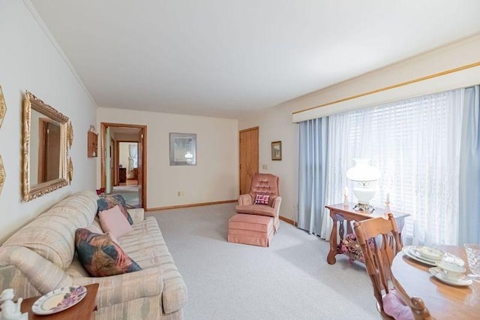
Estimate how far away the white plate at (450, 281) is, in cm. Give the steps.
Edges: (428, 270), (472, 283)
True size ≈ 20.0 cm
Size in pixels = √((472 − 428)² + (283 − 270)²) = 46 px
Focal length ≈ 220 px
Distance = focal length × true size ÷ size in pixels = 220 × 20.0 ÷ 46 = 95.7 cm
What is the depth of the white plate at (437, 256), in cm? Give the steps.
Edges: (402, 250), (464, 264)
True size ≈ 34.1 cm
Size in pixels = √((464 − 402)² + (264 − 250)²) = 64 px
Distance = focal length × true size ÷ size in pixels = 220 × 34.1 ÷ 64 = 117.2 cm
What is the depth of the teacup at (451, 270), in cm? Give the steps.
Edges: (437, 265), (465, 275)
True size ≈ 13.4 cm
Size in pixels = √((465 − 437)² + (275 − 265)²) = 30 px
Distance = focal length × true size ÷ size in pixels = 220 × 13.4 ÷ 30 = 98.3 cm
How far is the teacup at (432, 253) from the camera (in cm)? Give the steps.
Edges: (418, 249), (442, 257)
True size ≈ 13.5 cm
Size in pixels = √((442 − 418)² + (257 − 249)²) = 25 px
Distance = focal length × true size ÷ size in pixels = 220 × 13.5 ÷ 25 = 118.8 cm
